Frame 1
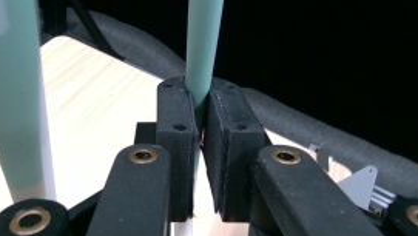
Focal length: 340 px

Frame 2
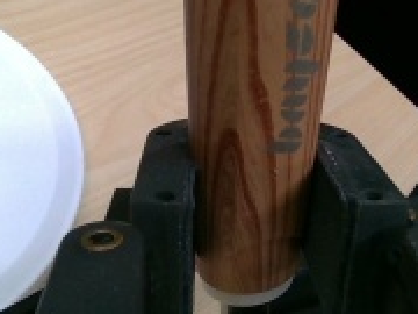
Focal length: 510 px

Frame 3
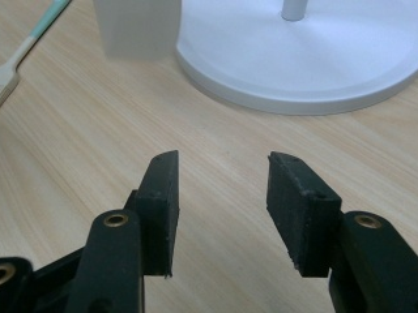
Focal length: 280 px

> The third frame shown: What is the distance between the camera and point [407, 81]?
0.195 m
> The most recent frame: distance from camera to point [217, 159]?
0.179 m
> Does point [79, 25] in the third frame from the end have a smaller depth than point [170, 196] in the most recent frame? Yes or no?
no
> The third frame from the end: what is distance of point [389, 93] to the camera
1.263 m
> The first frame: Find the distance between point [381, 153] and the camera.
1.485 m
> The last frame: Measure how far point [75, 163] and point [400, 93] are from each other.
0.226 m
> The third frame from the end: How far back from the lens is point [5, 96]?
0.076 m
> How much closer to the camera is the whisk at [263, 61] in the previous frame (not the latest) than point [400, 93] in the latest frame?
0.118 m
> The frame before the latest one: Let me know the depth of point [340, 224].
0.081 m
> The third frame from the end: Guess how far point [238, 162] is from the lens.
0.086 m
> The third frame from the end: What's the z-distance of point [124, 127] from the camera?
0.524 m
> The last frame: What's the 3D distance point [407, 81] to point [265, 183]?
0.123 m
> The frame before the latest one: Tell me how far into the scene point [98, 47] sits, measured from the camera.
0.328 m
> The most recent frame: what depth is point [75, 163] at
0.184 m
